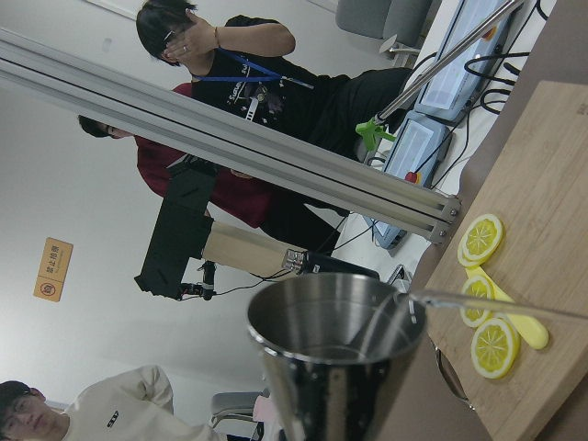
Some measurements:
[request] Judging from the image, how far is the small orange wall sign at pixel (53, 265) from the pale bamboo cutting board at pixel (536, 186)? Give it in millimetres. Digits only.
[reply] 2672
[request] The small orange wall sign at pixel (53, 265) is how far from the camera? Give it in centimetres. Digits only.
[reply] 251.2
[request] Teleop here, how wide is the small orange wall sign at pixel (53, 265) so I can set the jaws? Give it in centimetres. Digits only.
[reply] 14.9
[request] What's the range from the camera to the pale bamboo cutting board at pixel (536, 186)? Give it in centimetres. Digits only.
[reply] 44.9
